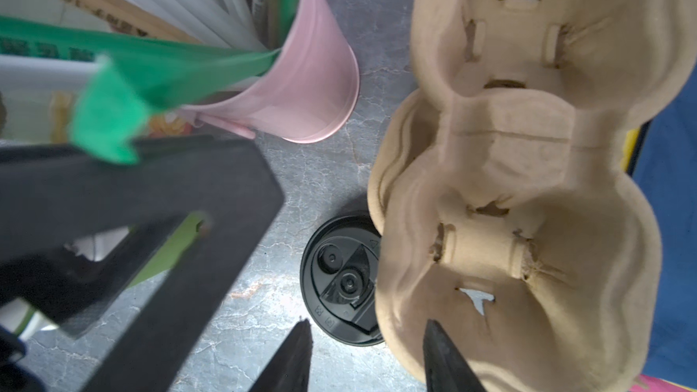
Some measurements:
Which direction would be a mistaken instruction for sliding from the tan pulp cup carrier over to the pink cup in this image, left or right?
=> right
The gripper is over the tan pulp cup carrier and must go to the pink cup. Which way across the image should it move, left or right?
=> left
